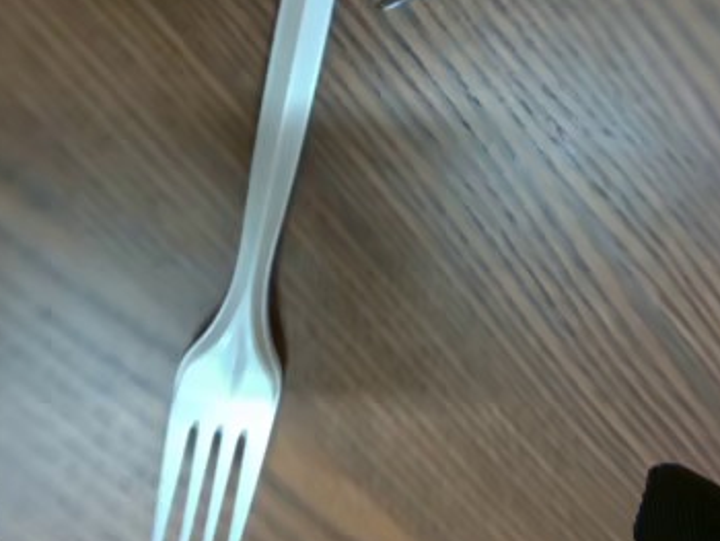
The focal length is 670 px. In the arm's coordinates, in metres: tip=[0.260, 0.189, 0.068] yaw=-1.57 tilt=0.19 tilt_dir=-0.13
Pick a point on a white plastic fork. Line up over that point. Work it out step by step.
White plastic fork: pixel (229, 371)
Where the gripper would land: (306, 305)
Error right in the image ~ -0.019 m
Error up in the image ~ -0.017 m
Image right, in the arm's axes = (cos(yaw), sin(yaw)) = (cos(-1.57), sin(-1.57)) = (0.001, -1.000)
Image up, in the arm's axes = (-sin(yaw), cos(yaw)) = (1.000, 0.001)
Move = error right * image right + error up * image up = -0.019 * (0.001, -1.000) + (-0.017) * (1.000, 0.001) = (-0.017, 0.019) m
New position = tip + move = (0.260, 0.189) + (-0.017, 0.019) = (0.243, 0.208) m
Length of the move = sqrt((-0.017)**2 + 0.019**2) = 0.025 m
Already lined up (within 0.02 m)? 0.025 >= 0.02, so no
